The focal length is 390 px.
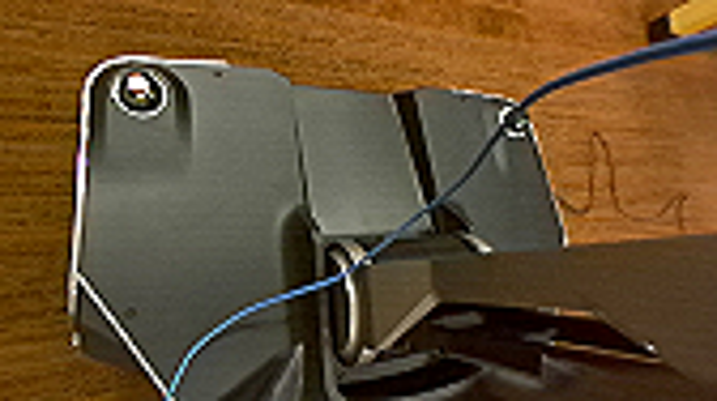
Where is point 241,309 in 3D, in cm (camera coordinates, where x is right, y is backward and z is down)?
(-12.2, -40.3, 11.3)

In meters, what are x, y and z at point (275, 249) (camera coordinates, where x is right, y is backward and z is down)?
(-0.092, -0.430, 0.054)

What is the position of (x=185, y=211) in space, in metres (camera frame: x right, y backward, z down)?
(-0.184, -0.413, 0.011)

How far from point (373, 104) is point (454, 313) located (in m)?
0.38

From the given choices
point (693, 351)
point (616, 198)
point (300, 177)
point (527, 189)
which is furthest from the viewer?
point (616, 198)

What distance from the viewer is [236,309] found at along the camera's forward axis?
40.2 centimetres

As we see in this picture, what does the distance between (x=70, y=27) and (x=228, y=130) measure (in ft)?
0.87

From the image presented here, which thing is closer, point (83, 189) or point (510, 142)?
point (83, 189)

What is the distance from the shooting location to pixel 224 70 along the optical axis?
45.8 centimetres

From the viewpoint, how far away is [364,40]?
82.0 cm

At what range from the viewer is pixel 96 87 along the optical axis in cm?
41.0

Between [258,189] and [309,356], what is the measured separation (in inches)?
7.48

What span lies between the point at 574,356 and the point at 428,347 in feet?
0.36

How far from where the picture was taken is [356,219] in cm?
50.2

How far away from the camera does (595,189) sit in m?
1.03

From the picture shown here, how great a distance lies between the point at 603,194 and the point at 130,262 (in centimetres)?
109.8

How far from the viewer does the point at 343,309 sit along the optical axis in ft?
1.20

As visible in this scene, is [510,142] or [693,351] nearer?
[693,351]

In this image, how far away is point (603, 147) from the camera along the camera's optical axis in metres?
1.07

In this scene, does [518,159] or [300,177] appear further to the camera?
[518,159]

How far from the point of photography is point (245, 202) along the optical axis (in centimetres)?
43.4

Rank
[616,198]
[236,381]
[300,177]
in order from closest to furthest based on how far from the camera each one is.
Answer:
[236,381] → [300,177] → [616,198]

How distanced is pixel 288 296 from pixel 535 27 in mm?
969
